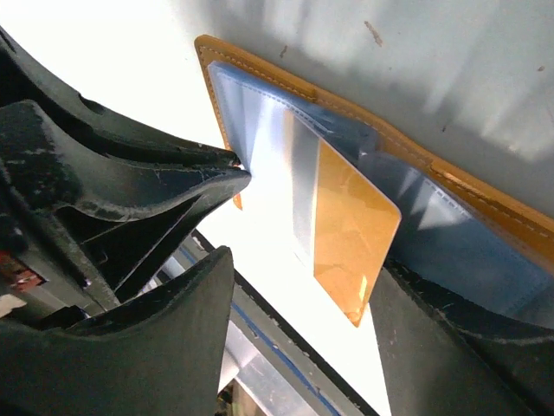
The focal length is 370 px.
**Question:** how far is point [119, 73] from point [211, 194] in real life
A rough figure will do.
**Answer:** I get 14 centimeters.

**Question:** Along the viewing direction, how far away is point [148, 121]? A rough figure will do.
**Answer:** 26 centimeters from the camera.

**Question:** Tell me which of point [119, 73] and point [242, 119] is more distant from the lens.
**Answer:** That's point [119, 73].

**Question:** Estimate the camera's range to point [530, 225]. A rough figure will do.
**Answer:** About 8 centimeters from the camera.

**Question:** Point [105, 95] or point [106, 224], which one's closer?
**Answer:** Point [106, 224].

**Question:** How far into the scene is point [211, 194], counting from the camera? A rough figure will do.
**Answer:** It's about 16 centimeters away.

